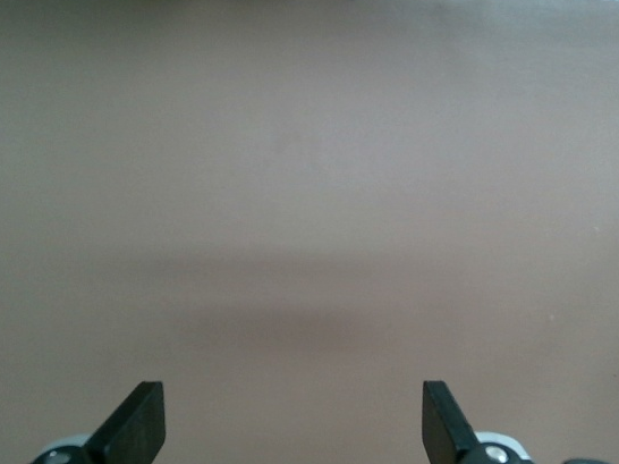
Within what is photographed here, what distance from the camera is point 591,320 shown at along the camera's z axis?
1.818 feet

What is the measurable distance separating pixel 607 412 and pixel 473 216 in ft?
1.041

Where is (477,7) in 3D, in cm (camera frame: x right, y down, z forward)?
(20.6, -27.5, 52.3)

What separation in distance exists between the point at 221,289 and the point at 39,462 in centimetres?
43.9

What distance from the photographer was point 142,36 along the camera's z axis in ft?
1.701

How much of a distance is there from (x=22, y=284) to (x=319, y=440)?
16.27 inches

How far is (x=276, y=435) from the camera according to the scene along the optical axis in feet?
1.832

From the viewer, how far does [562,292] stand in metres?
0.550

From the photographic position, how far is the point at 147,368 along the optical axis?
549 millimetres

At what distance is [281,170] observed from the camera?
53.3cm

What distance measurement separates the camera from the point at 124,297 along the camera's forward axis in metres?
0.542

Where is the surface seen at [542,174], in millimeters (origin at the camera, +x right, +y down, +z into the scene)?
(292, -72, 538)

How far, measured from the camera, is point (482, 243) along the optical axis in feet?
1.783

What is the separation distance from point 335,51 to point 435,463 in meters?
0.485

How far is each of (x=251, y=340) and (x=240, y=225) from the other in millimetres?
144

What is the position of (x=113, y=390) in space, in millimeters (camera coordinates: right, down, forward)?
(-242, 196, 551)

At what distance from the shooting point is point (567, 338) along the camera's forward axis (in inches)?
21.86

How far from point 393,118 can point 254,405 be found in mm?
396
